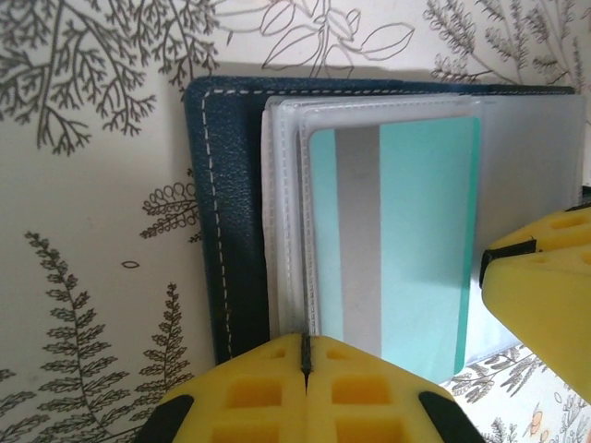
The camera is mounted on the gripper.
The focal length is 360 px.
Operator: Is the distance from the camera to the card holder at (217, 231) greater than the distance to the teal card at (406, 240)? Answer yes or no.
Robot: No
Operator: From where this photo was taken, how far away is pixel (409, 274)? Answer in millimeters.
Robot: 106 mm
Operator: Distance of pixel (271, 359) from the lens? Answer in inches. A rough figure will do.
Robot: 3 in
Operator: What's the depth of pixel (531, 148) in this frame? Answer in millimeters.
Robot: 130 mm
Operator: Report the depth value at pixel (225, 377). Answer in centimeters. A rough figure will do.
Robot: 7 cm
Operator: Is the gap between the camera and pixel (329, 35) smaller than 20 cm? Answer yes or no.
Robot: Yes
